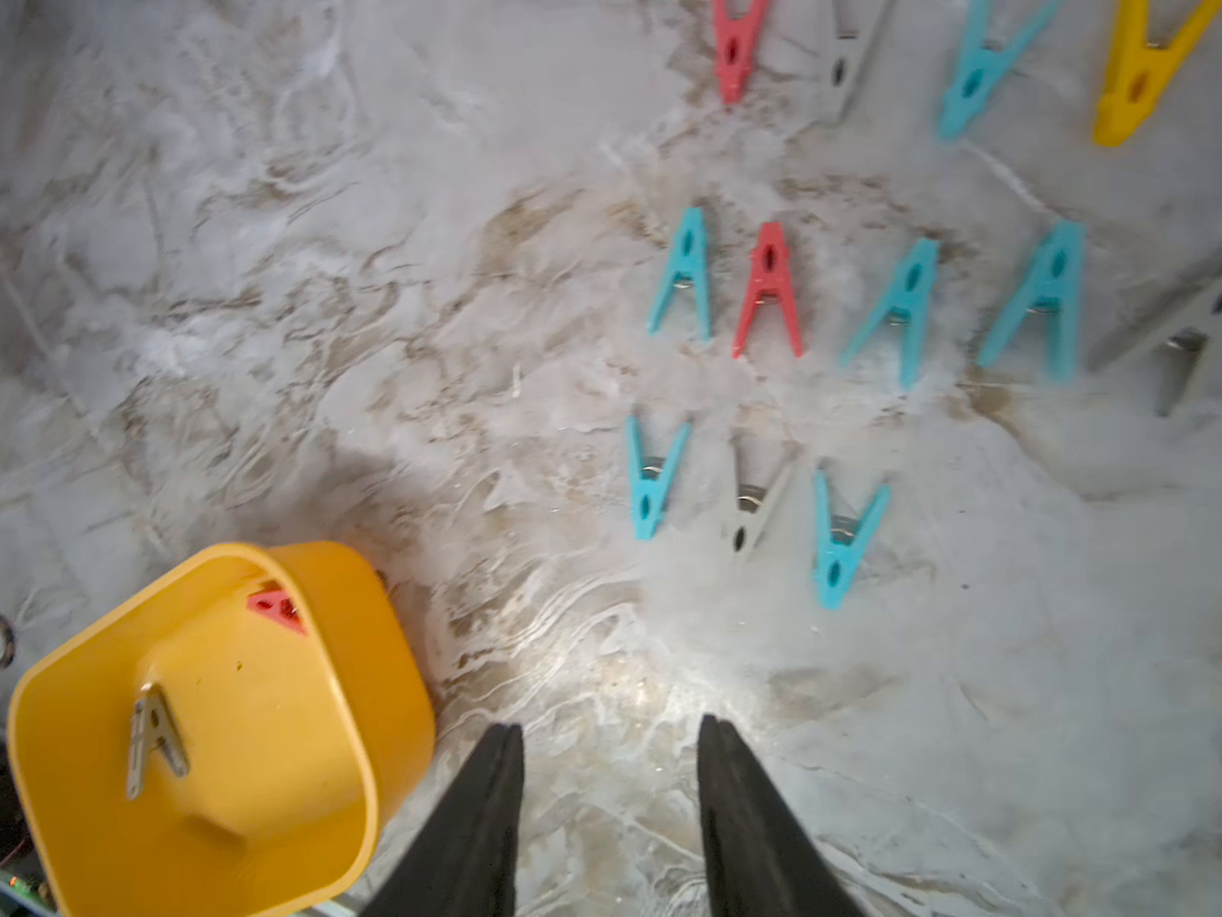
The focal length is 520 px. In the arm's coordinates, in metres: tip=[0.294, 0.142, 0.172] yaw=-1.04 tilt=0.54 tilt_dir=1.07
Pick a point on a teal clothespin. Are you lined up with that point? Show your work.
Teal clothespin: pixel (905, 300)
Going straight down, the gripper lands at: (714, 566)
Offset right in the image ≈ 0.077 m
Offset up in the image ≈ 0.110 m
Image right, in the arm's axes = (cos(yaw), sin(yaw)) = (cos(-1.04), sin(-1.04)) = (0.506, -0.862)
Image up, in the arm's axes = (-sin(yaw), cos(yaw)) = (0.862, 0.506)
Move = offset right * image right + offset up * image up = 0.077 * (0.506, -0.862) + 0.110 * (0.862, 0.506) = (0.134, -0.011) m
Goal = tip + move = (0.294, 0.142) + (0.134, -0.011) = (0.428, 0.131) m
Distance to move = sqrt(0.134^2 + (-0.011)^2) = 0.134 m
Lined up (within 0.02 m)? 0.134 >= 0.02, so no
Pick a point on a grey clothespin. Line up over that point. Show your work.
Grey clothespin: pixel (1200, 316)
Going straight down, the gripper lands at: (714, 566)
Offset right in the image ≈ 0.172 m
Offset up in the image ≈ 0.098 m
Image right, in the arm's axes = (cos(yaw), sin(yaw)) = (cos(-1.04), sin(-1.04)) = (0.506, -0.862)
Image up, in the arm's axes = (-sin(yaw), cos(yaw)) = (0.862, 0.506)
Move = offset right * image right + offset up * image up = 0.172 * (0.506, -0.862) + 0.098 * (0.862, 0.506) = (0.172, -0.099) m
Goal = tip + move = (0.294, 0.142) + (0.172, -0.099) = (0.466, 0.043) m
Distance to move = sqrt(0.172^2 + (-0.099)^2) = 0.198 m
Lined up to begin with (within 0.02 m)? 0.198 >= 0.02, so no
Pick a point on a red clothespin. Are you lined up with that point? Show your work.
Red clothespin: pixel (772, 256)
Going straight down, the gripper lands at: (714, 566)
Offset right in the image ≈ 0.025 m
Offset up in the image ≈ 0.132 m
Image right, in the arm's axes = (cos(yaw), sin(yaw)) = (cos(-1.04), sin(-1.04)) = (0.506, -0.862)
Image up, in the arm's axes = (-sin(yaw), cos(yaw)) = (0.862, 0.506)
Move = offset right * image right + offset up * image up = 0.025 * (0.506, -0.862) + 0.132 * (0.862, 0.506) = (0.126, 0.045) m
Goal = tip + move = (0.294, 0.142) + (0.126, 0.045) = (0.420, 0.187) m
Distance to move = sqrt(0.126^2 + 0.045^2) = 0.134 m
Lined up (within 0.02 m)? 0.134 >= 0.02, so no
